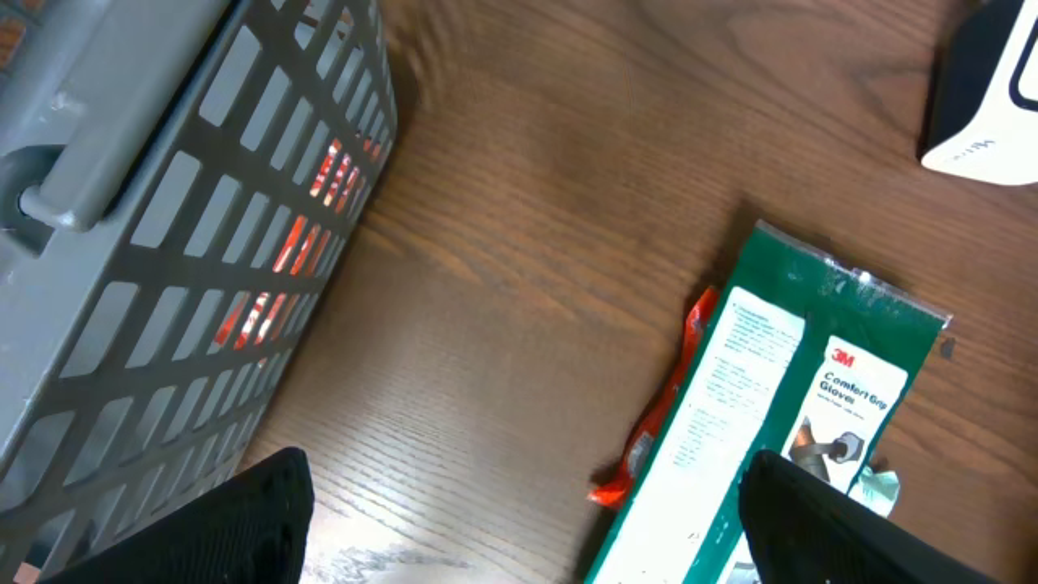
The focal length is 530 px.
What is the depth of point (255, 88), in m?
0.148
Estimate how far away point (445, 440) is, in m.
0.363
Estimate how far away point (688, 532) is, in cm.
32.4
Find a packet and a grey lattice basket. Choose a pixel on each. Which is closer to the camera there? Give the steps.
Packet: pixel (819, 339), depth ≈ 33.0 cm
Grey lattice basket: pixel (171, 257), depth ≈ 14.7 cm
Comparison: 14.7 < 33.0
Answer: grey lattice basket
